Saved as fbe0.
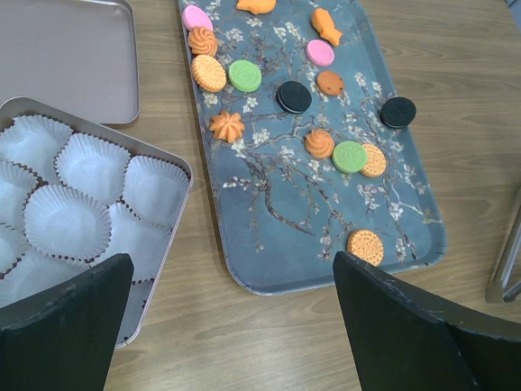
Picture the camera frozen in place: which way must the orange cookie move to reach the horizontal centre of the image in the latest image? left
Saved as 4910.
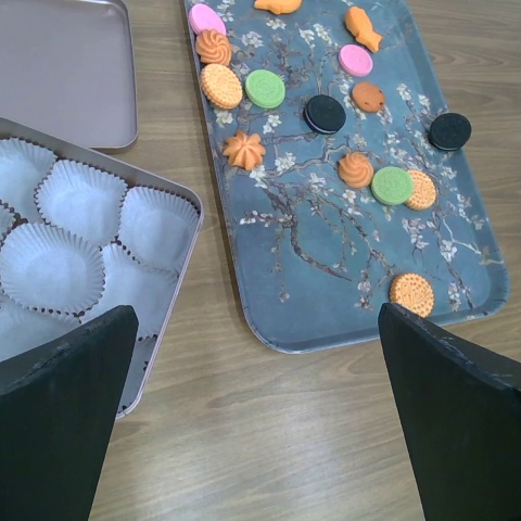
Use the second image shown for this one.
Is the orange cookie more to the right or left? right
